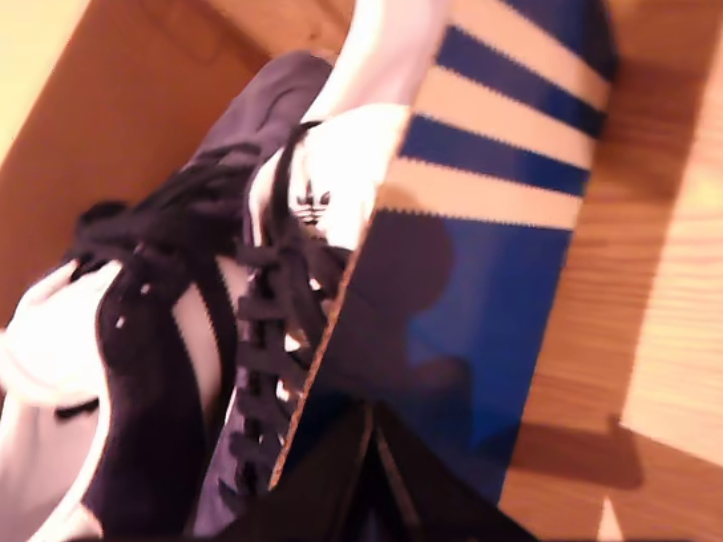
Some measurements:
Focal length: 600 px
camera range to the spot at pixel (460, 98) = 14.9 cm
camera range to the spot at pixel (596, 335) = 21.3 cm
camera range to the spot at pixel (606, 328) = 21.3 cm
camera range to the spot at pixel (637, 100) = 24.5 cm
camera range to the spot at pixel (682, 0) = 25.5 cm
